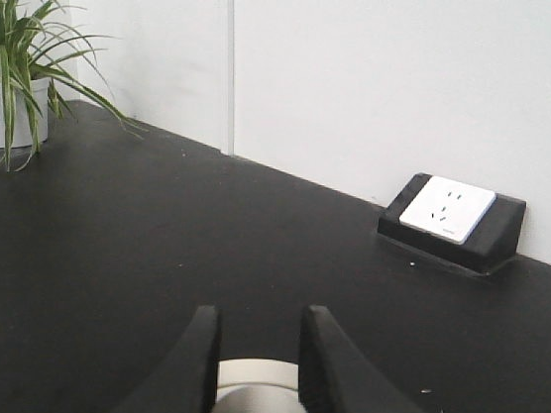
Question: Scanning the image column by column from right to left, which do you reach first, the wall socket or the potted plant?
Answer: the wall socket

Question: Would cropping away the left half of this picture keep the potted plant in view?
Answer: no

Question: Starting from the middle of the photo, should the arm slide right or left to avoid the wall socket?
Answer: left

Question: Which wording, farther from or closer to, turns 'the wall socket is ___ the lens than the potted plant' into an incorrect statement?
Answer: farther from

